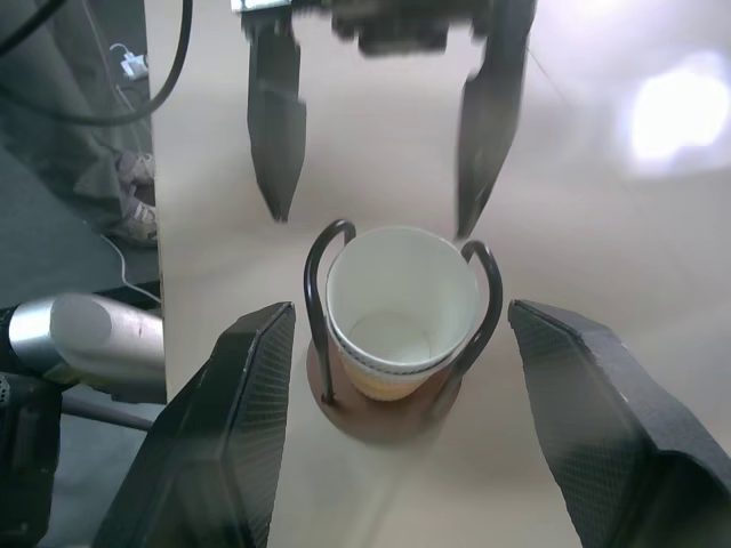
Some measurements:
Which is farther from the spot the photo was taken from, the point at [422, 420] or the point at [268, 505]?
point at [422, 420]

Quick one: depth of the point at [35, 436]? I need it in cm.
35.4

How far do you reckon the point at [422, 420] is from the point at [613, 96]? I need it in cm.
38.8

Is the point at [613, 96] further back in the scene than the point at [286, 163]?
yes

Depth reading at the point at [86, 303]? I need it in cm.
43.7

